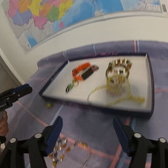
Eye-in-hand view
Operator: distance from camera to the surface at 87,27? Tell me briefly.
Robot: The camera is 322 millimetres from the surface at 87,27.
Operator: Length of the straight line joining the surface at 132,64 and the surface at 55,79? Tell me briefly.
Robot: I'd say 256 millimetres.
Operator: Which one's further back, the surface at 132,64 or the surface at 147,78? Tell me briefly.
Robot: The surface at 132,64 is farther.
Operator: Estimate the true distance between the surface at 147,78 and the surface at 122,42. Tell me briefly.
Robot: Estimated: 175 millimetres.
